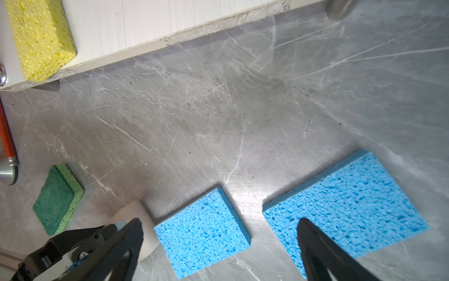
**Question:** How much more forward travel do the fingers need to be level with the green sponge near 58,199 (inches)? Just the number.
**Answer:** 5.7

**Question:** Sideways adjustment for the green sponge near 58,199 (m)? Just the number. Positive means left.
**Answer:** 0.297

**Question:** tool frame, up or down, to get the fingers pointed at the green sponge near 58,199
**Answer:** down

